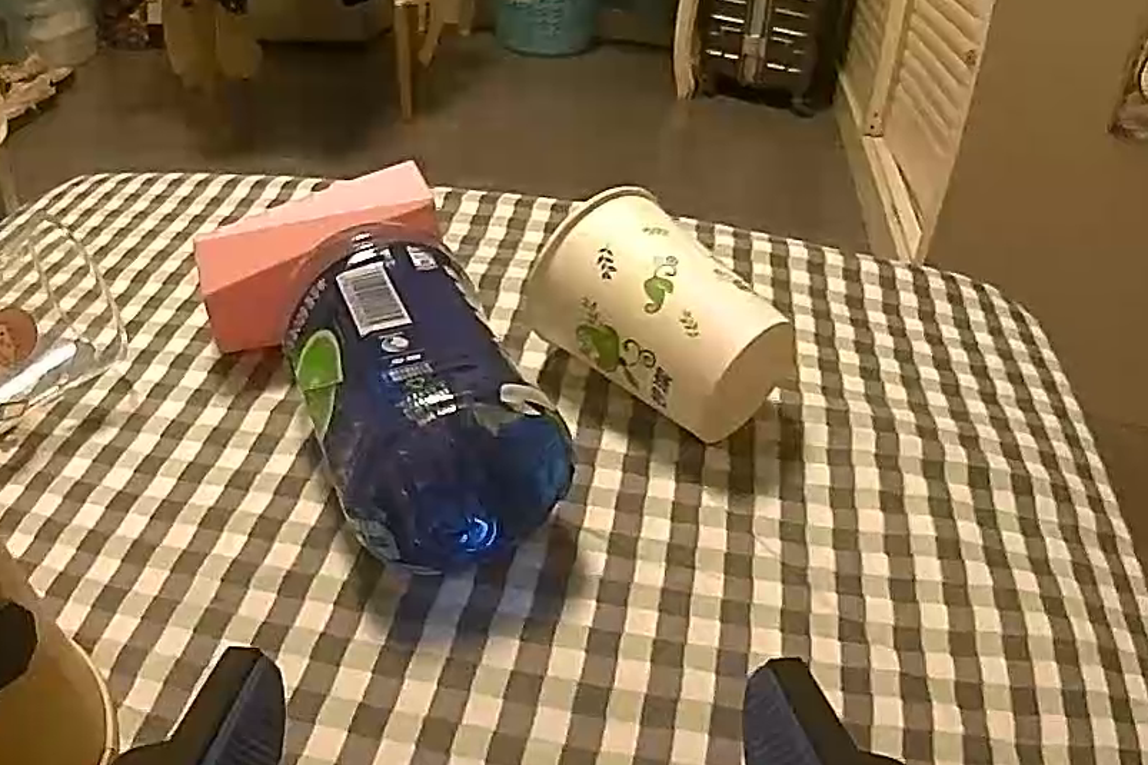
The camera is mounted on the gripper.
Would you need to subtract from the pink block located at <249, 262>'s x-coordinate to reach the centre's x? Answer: no
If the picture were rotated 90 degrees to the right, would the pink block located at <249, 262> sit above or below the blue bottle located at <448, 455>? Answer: above
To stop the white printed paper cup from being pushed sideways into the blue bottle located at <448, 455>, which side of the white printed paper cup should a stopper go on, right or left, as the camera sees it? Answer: left
